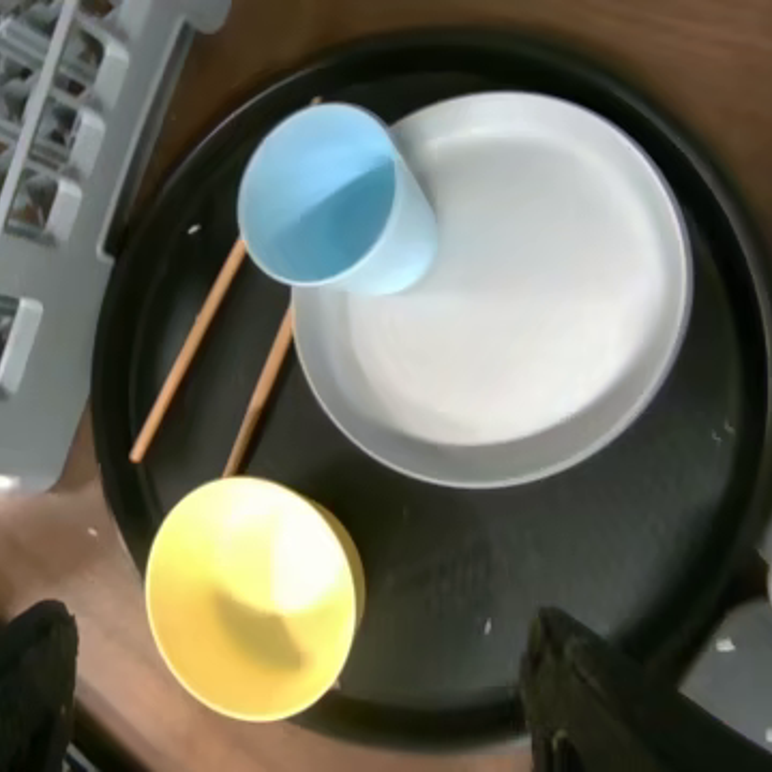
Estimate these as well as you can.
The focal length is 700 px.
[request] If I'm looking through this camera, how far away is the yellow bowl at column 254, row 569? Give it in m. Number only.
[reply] 0.392
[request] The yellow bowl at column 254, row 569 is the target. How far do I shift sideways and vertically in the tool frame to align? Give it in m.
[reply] left: 0.024, down: 0.186
